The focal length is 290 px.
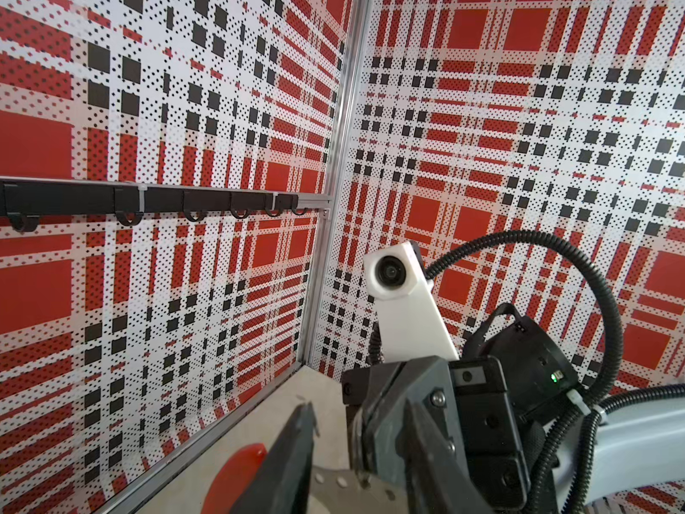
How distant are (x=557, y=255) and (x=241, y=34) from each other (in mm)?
693

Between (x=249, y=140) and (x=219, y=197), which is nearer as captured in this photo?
(x=219, y=197)

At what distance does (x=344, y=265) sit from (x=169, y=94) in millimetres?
538

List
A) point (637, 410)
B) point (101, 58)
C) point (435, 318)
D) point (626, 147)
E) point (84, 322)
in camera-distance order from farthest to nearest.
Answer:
point (626, 147)
point (84, 322)
point (101, 58)
point (637, 410)
point (435, 318)

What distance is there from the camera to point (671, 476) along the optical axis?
0.216 m

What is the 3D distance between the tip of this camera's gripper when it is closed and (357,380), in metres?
0.097

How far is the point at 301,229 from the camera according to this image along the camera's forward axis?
0.747 metres

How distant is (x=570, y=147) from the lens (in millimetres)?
545

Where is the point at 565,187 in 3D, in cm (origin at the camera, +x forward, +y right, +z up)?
(55.8, 45.1, 13.1)

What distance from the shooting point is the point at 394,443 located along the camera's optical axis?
0.110m

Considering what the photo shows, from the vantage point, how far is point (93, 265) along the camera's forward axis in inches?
14.87

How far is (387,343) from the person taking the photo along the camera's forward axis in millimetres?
204

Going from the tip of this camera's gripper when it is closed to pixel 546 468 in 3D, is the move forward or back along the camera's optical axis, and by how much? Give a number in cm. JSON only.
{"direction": "forward", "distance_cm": 9.5}

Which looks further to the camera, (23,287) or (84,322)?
(84,322)

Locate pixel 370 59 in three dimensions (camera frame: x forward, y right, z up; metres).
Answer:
(0.703, 0.071, 0.452)

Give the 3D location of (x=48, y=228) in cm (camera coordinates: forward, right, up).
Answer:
(32.9, -31.5, 2.8)

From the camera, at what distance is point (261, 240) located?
2.066 ft

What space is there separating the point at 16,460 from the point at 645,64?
1090 millimetres

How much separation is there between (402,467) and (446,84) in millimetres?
715

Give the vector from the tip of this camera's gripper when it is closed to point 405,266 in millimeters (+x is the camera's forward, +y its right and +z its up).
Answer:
(88, 36, 45)

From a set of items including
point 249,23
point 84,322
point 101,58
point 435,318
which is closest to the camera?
point 435,318

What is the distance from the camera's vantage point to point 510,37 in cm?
56.5

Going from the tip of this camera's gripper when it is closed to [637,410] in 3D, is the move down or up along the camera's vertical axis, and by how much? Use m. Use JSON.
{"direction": "down", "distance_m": 0.076}

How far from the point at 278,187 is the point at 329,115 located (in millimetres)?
229

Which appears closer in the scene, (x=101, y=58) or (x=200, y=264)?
(x=101, y=58)

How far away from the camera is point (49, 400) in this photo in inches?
15.31

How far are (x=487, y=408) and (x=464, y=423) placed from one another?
0.015m
